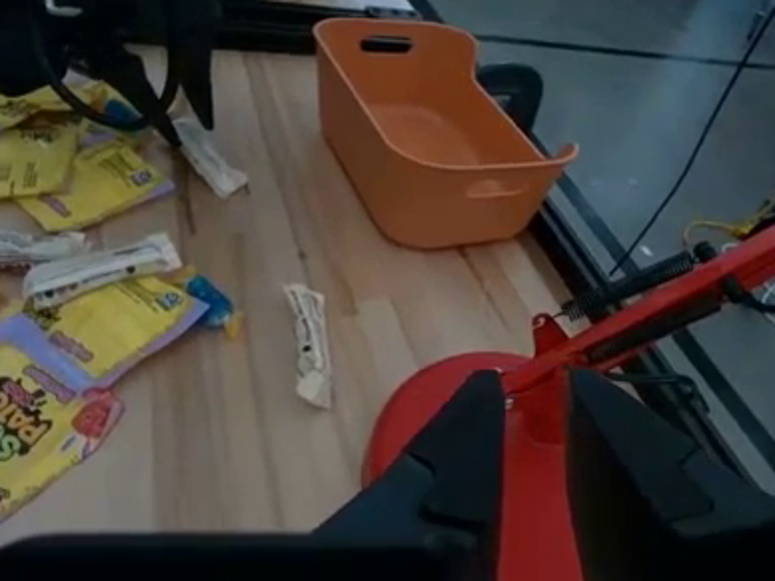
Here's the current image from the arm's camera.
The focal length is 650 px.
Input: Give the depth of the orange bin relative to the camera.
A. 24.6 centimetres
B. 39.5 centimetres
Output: B
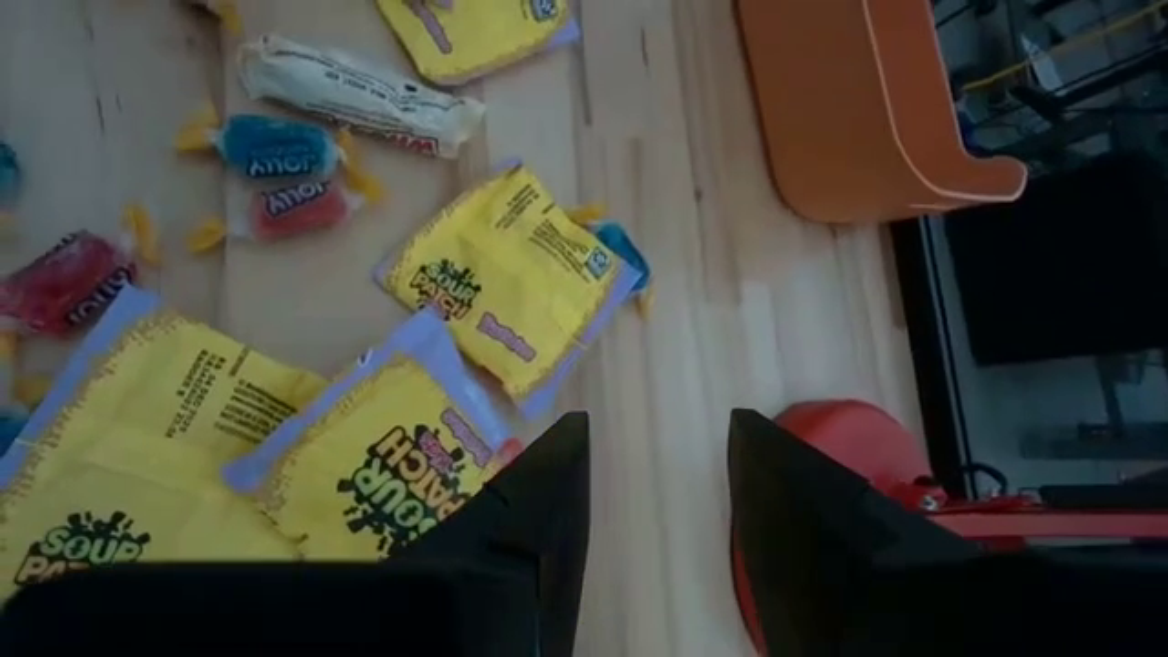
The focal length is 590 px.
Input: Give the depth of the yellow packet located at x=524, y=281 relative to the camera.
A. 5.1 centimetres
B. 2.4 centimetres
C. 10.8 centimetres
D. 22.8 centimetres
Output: D
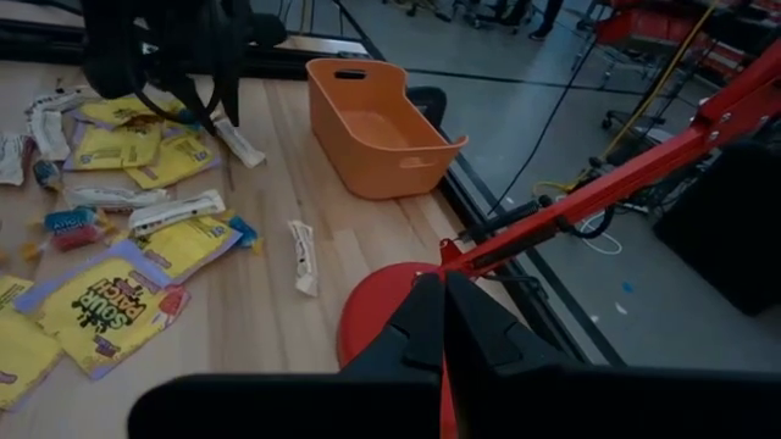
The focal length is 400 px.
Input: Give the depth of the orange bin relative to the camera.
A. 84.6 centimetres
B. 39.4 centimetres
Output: B
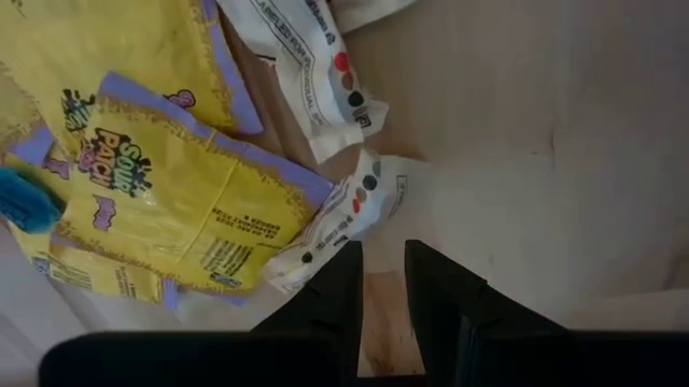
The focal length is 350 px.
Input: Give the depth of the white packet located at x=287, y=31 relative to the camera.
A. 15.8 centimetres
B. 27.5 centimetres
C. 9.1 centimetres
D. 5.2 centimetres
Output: C
